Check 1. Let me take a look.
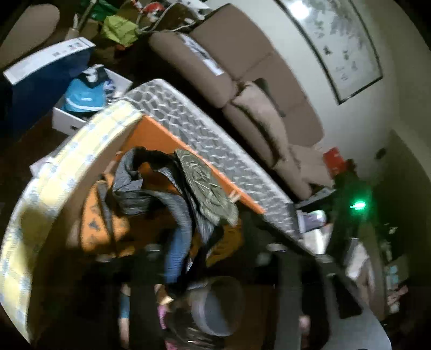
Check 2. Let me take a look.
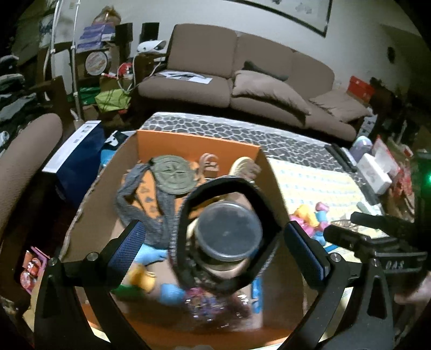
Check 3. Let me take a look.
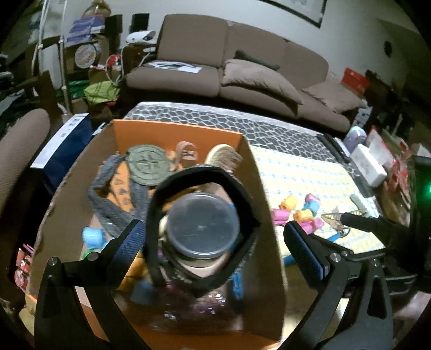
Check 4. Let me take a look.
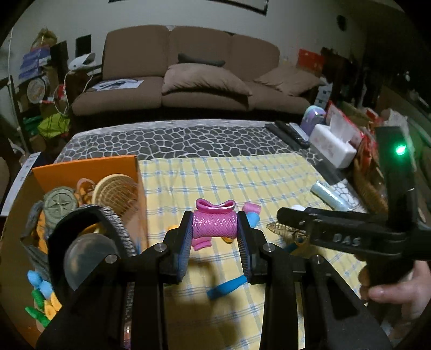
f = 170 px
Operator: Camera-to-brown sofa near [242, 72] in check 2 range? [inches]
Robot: 38.5
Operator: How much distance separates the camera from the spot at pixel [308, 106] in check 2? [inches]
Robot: 35.2
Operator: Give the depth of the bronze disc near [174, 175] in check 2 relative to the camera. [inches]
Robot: 10.1
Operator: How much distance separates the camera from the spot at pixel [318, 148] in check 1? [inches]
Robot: 77.3
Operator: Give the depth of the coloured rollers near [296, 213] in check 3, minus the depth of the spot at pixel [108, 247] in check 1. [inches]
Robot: 5.8
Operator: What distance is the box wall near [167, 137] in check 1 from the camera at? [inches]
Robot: 6.8
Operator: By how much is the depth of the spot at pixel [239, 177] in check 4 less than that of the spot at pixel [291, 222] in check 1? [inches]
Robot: 10.8
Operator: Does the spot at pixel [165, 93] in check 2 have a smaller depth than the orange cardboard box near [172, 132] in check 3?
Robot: no
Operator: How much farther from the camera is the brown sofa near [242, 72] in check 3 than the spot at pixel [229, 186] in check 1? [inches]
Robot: 24.1
